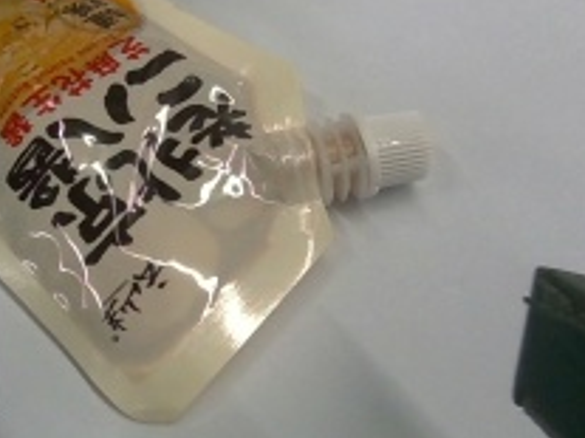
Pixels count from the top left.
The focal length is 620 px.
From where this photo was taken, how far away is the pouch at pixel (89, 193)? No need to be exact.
0.14 meters

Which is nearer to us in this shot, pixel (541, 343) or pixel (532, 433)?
pixel (541, 343)

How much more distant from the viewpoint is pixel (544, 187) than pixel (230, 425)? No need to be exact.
0.04 meters

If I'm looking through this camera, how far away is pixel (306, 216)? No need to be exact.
0.15 meters

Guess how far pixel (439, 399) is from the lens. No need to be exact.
0.13 meters

